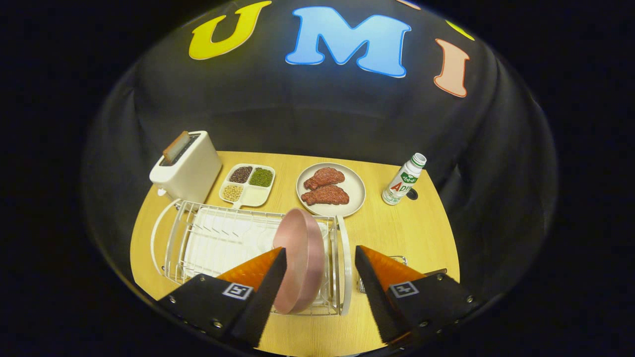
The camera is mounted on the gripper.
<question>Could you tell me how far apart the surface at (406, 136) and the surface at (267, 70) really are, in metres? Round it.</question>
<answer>0.52 m</answer>
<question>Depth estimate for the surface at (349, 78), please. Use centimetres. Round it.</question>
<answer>35 cm</answer>
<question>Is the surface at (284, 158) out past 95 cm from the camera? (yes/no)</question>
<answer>no</answer>
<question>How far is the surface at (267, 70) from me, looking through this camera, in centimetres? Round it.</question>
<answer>33 cm</answer>
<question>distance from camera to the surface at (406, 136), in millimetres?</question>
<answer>507 mm</answer>
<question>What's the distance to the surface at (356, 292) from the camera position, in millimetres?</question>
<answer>275 mm</answer>
